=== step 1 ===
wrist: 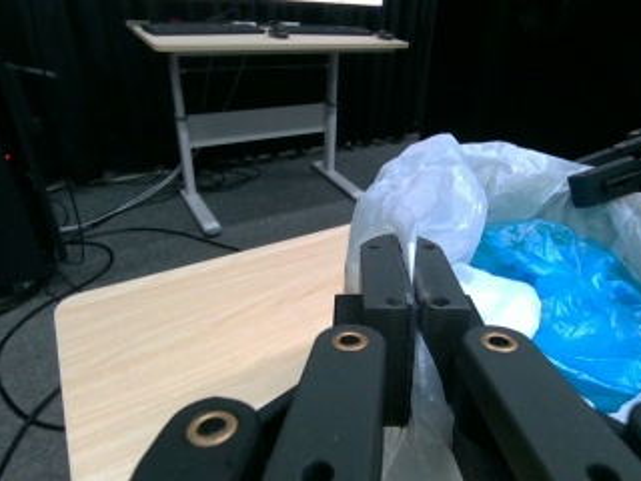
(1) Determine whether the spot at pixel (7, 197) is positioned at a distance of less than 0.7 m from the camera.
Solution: no
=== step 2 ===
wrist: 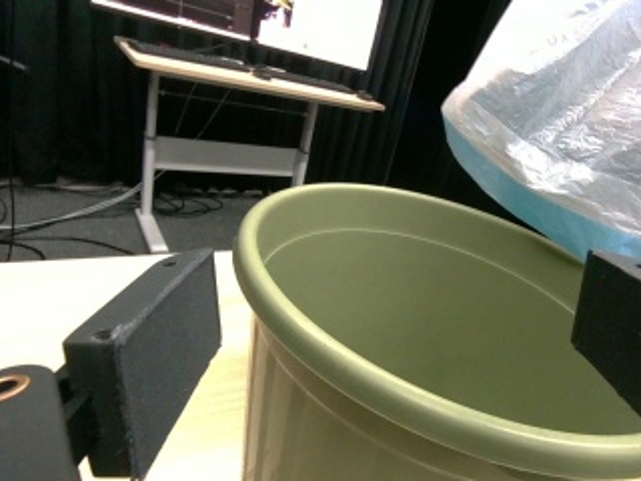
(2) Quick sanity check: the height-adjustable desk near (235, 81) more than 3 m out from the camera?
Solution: no
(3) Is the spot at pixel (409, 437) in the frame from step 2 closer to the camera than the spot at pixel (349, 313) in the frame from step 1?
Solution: no
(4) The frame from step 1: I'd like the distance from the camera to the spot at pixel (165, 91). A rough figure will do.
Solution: 2.2 m
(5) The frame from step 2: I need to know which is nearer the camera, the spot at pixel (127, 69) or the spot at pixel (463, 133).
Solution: the spot at pixel (463, 133)
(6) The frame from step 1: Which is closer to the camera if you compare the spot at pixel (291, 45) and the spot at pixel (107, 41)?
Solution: the spot at pixel (291, 45)
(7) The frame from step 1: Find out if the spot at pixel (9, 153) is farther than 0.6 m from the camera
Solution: yes
